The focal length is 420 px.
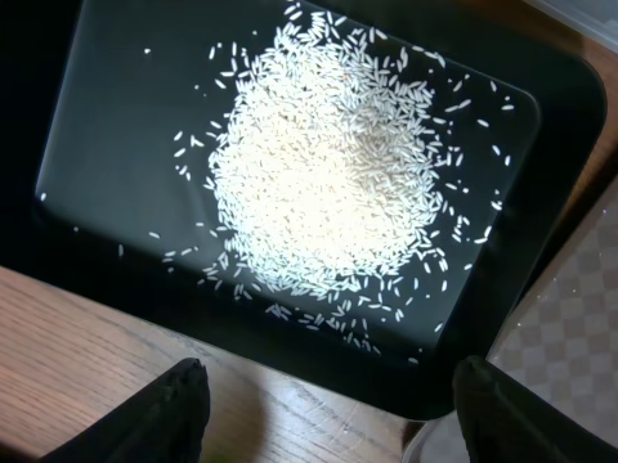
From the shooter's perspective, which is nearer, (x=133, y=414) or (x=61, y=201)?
(x=133, y=414)

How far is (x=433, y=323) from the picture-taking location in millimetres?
238

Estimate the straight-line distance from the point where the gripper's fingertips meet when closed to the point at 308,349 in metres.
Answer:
0.14

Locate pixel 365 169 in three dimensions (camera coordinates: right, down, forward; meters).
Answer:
(0.030, -0.033, 0.220)

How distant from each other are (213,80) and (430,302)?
0.560ft

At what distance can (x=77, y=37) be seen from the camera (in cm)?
22.5

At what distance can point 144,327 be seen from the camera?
0.845 feet

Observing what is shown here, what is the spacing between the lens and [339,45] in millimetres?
214

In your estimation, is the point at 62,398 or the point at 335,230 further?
the point at 62,398

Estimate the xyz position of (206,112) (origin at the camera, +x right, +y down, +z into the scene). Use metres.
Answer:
(-0.055, -0.064, 0.226)

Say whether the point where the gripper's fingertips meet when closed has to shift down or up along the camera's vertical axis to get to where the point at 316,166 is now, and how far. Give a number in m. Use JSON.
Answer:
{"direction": "up", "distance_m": 0.068}

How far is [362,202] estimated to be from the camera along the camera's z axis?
224 millimetres

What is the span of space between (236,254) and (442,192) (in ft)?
0.39

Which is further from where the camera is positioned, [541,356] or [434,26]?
[541,356]

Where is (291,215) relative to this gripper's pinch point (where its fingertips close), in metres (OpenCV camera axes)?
(-0.013, -0.043, 0.135)

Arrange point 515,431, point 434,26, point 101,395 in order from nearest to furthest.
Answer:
point 515,431, point 434,26, point 101,395

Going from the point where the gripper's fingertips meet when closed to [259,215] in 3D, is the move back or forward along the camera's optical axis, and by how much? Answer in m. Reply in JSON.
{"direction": "forward", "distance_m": 0.138}

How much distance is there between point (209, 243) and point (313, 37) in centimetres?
12.4

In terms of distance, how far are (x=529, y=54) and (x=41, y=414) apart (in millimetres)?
349

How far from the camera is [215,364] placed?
0.26 meters

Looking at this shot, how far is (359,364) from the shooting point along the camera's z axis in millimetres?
238

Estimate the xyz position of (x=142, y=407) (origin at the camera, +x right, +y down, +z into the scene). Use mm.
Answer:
(-28, 30, 71)

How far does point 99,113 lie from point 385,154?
15.7 centimetres

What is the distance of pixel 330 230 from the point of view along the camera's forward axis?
9.06 inches

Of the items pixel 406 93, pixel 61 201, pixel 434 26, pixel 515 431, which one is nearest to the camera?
pixel 515 431

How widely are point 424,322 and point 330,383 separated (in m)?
0.07

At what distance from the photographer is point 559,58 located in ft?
0.57
